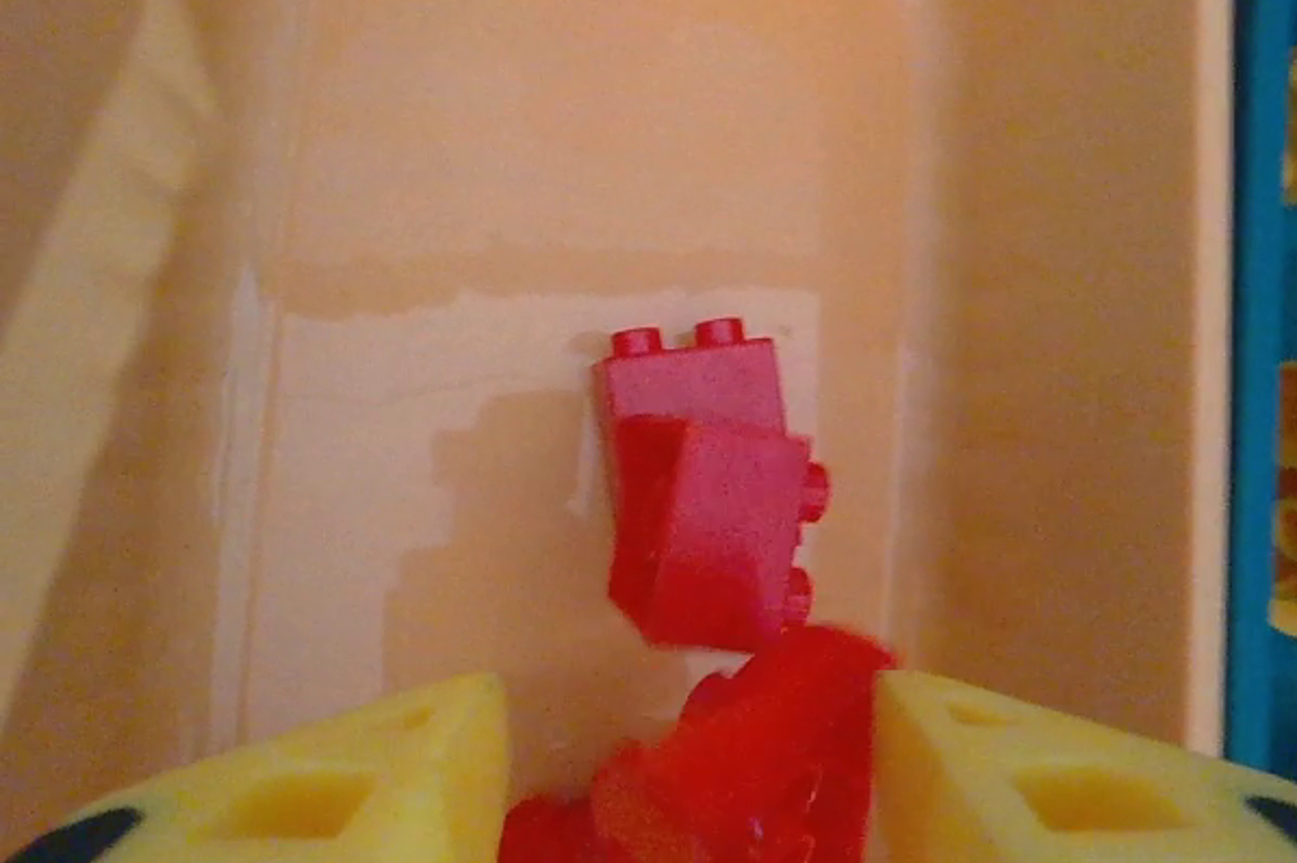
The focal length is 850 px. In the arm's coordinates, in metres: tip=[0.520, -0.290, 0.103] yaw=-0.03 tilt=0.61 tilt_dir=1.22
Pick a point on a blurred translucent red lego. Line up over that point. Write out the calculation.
Blurred translucent red lego: at (751, 775)
Going straight down, the gripper lands at: (605, 627)
Error right in the picture ≈ 0.007 m
Error up in the picture ≈ -0.008 m
Picture right, in the arm's axes = (cos(yaw), sin(yaw)) = (cos(-0.03), sin(-0.03)) = (1.000, -0.030)
Picture up, in the arm's axes = (-sin(yaw), cos(yaw)) = (0.030, 1.000)
Move = error right × picture right + error up × picture up = 0.007 × (1.000, -0.030) + (-0.008) × (0.030, 1.000) = (0.007, -0.008) m
New position = tip + move = (0.520, -0.290) + (0.007, -0.008) = (0.527, -0.298) m
Distance to move = √(0.007² + (-0.008)²) = 0.011 m
Lined up to begin with (within 0.02 m)? 0.011 < 0.02, so yes
